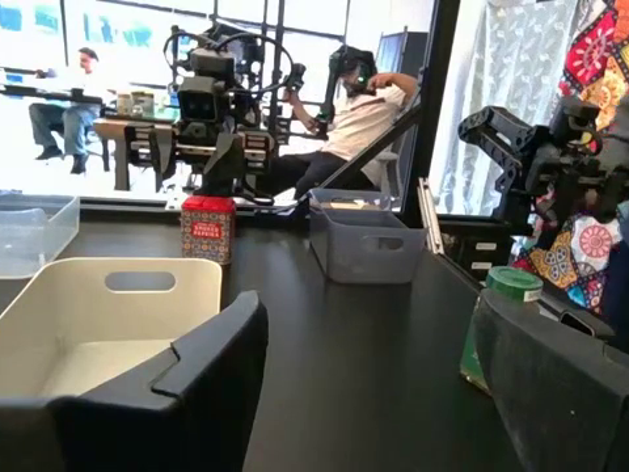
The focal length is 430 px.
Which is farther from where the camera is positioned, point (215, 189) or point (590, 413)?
point (215, 189)

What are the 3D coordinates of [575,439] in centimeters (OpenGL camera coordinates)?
(4.2, -3.3, -6.6)

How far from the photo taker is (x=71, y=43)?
2.768 m

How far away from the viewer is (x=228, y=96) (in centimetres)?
53.6

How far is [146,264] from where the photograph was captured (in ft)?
1.220

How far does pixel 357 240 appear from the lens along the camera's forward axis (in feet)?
1.806

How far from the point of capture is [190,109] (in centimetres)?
53.3

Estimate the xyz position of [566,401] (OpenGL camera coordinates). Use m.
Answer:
(0.042, -0.027, -0.068)

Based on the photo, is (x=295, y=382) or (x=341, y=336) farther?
(x=341, y=336)

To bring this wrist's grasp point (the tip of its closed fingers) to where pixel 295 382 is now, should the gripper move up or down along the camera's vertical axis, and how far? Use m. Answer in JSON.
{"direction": "down", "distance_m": 0.090}

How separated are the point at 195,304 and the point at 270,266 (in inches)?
5.54

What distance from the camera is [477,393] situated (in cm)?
32.5

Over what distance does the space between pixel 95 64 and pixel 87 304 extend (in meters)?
2.996

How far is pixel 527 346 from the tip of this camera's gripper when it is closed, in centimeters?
4.0

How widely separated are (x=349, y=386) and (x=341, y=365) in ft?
0.079

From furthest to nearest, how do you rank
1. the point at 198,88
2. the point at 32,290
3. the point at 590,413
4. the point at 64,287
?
the point at 198,88, the point at 64,287, the point at 32,290, the point at 590,413

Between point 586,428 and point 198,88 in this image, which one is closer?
point 586,428

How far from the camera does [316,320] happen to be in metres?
0.398

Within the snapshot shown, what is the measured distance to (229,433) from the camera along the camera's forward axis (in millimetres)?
76

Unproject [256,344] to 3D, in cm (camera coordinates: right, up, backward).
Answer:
(-1.2, -2.3, -9.0)

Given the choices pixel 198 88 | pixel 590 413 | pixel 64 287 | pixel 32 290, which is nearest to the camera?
pixel 590 413

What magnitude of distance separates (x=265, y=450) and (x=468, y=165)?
8.452 feet

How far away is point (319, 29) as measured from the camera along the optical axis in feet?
9.355

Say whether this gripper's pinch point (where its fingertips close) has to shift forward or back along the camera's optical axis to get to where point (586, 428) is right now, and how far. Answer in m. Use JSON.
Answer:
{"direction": "back", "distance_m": 0.045}

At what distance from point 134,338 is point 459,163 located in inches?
99.09

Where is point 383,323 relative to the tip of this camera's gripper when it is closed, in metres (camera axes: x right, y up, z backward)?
(0.052, -0.064, -0.296)
